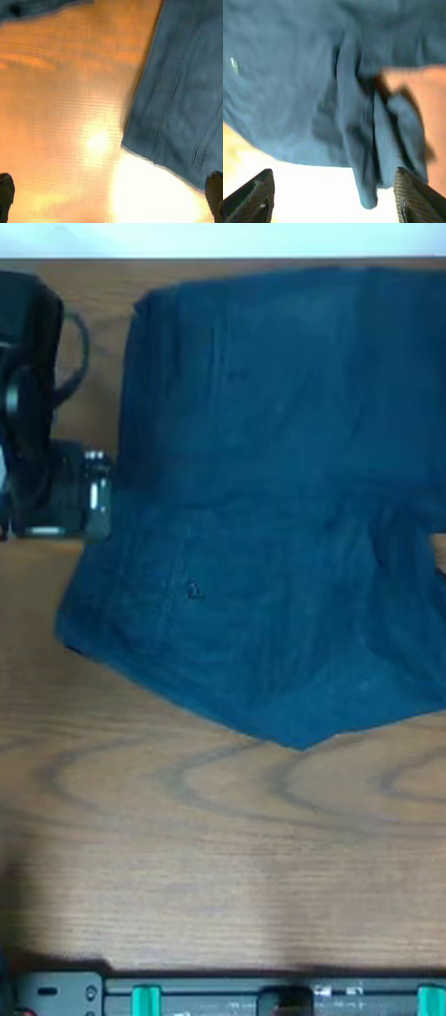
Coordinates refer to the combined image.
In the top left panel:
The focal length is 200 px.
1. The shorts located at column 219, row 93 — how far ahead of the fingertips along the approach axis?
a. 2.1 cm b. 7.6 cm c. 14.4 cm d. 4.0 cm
c
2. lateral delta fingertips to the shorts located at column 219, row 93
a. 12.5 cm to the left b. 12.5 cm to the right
b
